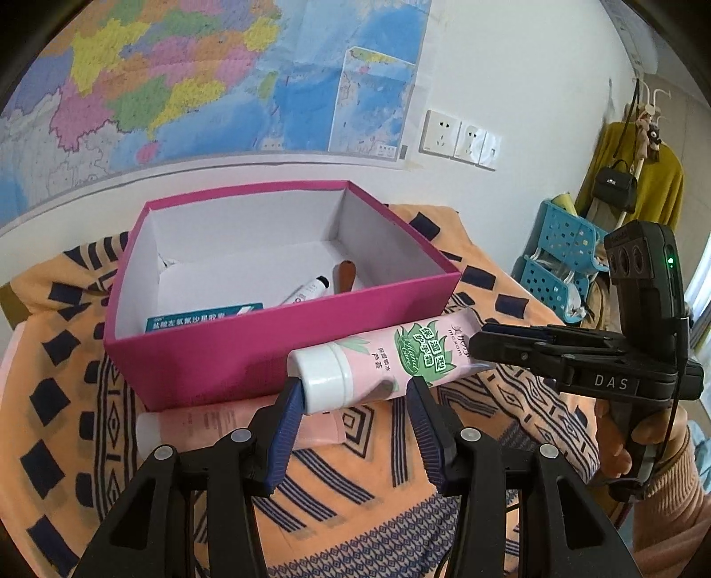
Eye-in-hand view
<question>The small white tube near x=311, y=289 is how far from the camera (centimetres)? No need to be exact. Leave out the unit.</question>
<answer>31</answer>
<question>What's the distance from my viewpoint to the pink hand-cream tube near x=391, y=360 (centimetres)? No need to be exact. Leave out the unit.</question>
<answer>14</answer>
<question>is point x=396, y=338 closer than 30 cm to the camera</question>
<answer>yes</answer>
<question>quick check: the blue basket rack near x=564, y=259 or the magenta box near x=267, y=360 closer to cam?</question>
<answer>magenta box</answer>
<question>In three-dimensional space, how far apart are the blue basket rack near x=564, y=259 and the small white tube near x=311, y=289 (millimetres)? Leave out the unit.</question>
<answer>837</answer>
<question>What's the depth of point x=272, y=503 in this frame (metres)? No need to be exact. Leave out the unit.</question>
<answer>0.16</answer>
